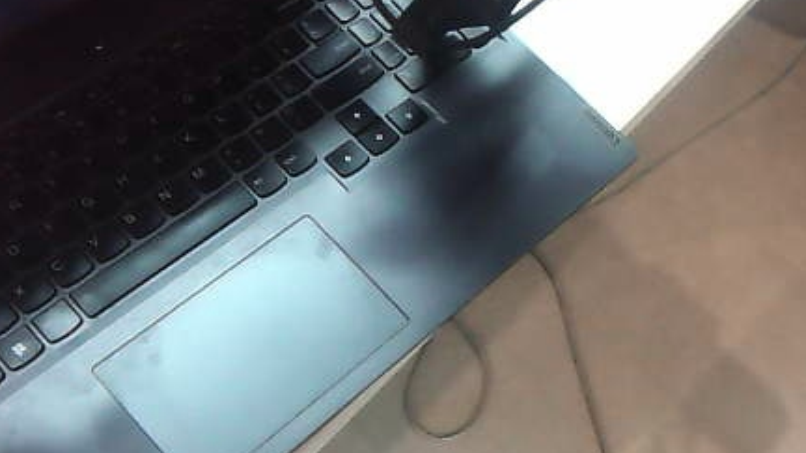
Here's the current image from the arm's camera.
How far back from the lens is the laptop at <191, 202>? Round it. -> 41 centimeters from the camera.
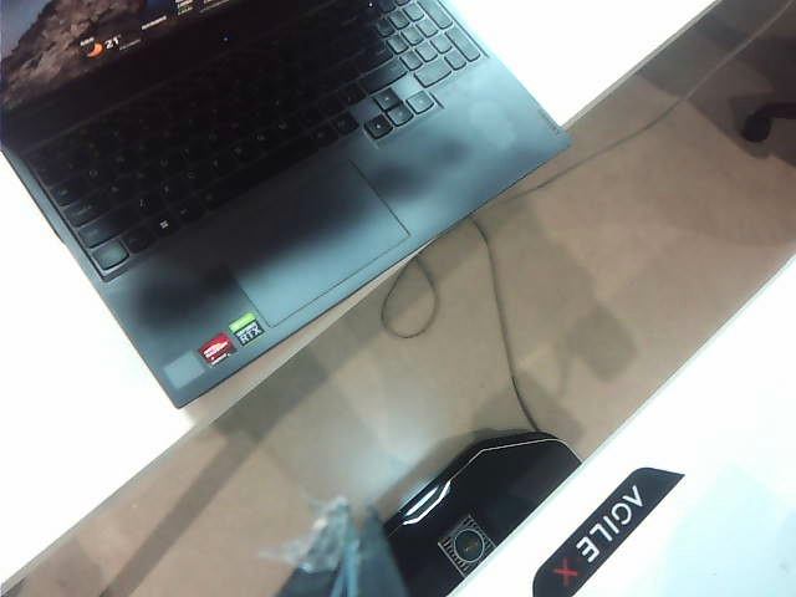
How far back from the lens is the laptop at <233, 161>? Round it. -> 41 centimeters from the camera.
